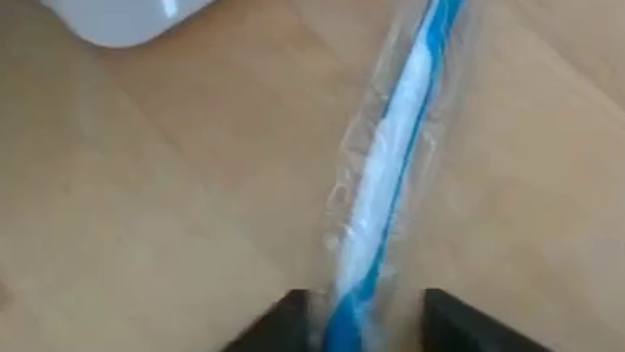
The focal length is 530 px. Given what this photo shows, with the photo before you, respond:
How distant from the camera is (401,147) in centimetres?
12.0

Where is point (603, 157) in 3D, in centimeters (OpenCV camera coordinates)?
(7.0, -0.4, 12.5)

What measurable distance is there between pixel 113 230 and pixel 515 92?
10.1 centimetres

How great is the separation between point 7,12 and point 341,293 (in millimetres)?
110

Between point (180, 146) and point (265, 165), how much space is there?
0.020 meters

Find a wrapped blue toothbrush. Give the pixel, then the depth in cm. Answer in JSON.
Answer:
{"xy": [390, 170], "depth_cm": 11.8}

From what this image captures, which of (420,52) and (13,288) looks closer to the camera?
(13,288)

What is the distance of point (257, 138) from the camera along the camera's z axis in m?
0.123

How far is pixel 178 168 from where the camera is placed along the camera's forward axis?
119 millimetres

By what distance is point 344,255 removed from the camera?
4.36 inches

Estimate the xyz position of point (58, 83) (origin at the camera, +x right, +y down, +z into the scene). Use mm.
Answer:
(-61, -22, 127)

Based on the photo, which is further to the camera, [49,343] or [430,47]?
[430,47]

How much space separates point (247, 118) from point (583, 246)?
82 mm

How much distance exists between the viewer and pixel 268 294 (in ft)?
0.352

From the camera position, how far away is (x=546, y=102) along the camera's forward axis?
0.131 meters

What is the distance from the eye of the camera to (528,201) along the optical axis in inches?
4.69

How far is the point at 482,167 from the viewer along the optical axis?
0.122 m
